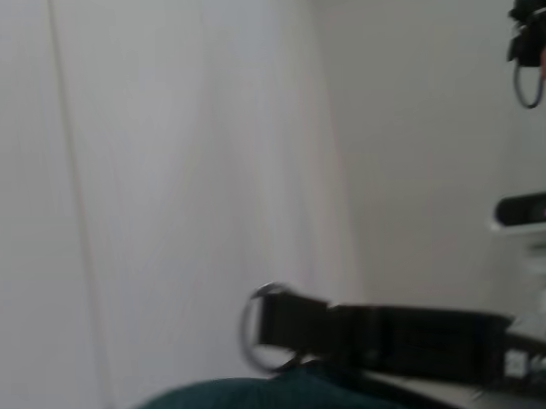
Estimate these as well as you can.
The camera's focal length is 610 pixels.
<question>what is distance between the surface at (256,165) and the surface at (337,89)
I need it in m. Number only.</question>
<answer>0.64</answer>
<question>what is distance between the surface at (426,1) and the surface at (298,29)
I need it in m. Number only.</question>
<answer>0.35</answer>
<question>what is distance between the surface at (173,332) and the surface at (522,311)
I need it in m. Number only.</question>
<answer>1.03</answer>
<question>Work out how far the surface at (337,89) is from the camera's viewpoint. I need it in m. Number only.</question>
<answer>1.60</answer>
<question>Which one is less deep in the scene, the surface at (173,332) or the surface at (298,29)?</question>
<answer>surface at (173,332)</answer>
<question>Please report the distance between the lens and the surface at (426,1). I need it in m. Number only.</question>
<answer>1.55</answer>
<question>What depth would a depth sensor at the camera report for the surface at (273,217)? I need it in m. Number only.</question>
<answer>1.06</answer>
